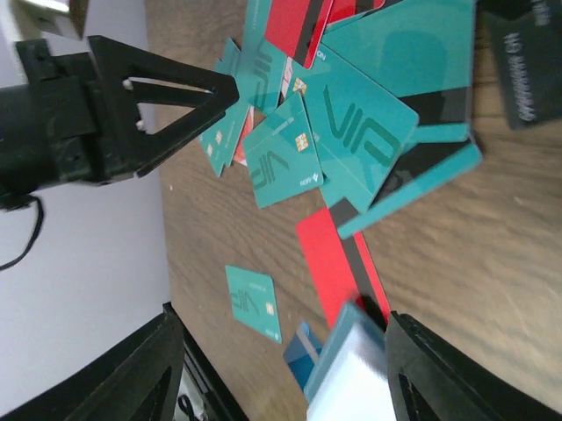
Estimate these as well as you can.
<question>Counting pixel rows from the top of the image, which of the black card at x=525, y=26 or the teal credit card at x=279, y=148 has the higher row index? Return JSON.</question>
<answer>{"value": "the teal credit card"}</answer>
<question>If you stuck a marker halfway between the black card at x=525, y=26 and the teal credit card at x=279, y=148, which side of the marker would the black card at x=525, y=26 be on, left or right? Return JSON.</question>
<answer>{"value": "right"}</answer>
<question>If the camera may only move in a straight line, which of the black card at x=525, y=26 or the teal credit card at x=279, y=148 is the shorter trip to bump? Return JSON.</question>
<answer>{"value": "the black card"}</answer>
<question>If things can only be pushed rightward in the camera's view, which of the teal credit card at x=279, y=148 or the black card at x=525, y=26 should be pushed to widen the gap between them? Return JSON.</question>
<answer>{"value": "the black card"}</answer>
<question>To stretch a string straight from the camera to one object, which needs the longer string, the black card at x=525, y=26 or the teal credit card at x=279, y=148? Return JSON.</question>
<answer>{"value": "the teal credit card"}</answer>
